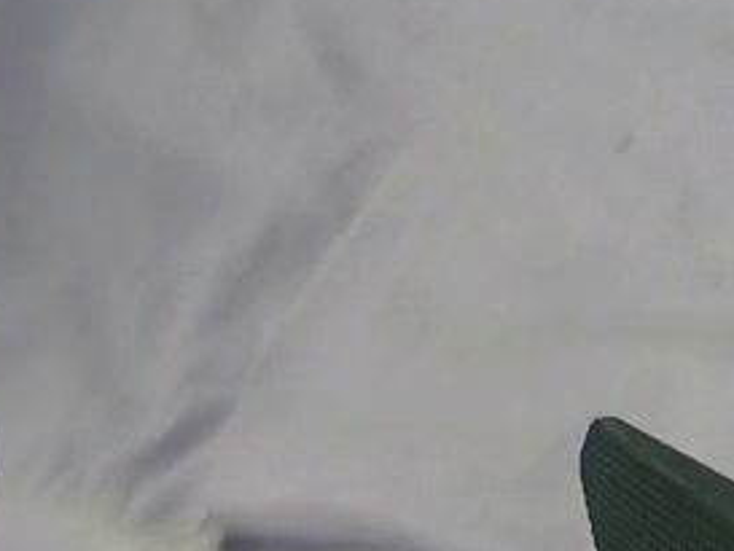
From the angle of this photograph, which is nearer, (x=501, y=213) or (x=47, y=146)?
(x=47, y=146)

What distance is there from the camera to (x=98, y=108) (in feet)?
0.692

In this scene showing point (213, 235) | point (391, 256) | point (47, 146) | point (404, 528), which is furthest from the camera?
point (404, 528)

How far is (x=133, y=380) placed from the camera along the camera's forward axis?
0.772 ft

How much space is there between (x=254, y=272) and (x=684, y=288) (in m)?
0.126

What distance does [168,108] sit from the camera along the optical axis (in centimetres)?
21.7

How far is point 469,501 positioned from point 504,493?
0.037ft

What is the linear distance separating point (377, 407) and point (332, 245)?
1.86 inches

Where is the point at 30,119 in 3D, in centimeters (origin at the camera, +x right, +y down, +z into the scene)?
(-6.7, -3.1, 20.6)

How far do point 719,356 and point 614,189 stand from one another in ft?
0.233

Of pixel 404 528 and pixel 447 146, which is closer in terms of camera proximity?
pixel 447 146

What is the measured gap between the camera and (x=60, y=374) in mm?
228

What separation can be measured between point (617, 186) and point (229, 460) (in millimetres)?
119

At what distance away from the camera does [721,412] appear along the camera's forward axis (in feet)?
1.055

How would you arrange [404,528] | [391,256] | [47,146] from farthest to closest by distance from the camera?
[404,528], [391,256], [47,146]

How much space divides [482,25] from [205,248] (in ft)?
0.262

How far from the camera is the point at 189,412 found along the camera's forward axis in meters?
0.245

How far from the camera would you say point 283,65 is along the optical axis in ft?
0.737

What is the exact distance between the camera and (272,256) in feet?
0.786

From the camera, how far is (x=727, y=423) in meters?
0.324

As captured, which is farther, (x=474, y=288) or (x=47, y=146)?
(x=474, y=288)

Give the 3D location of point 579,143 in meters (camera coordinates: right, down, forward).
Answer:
(0.052, -0.032, 0.264)

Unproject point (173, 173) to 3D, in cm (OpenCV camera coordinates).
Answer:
(-4.1, -2.2, 22.3)
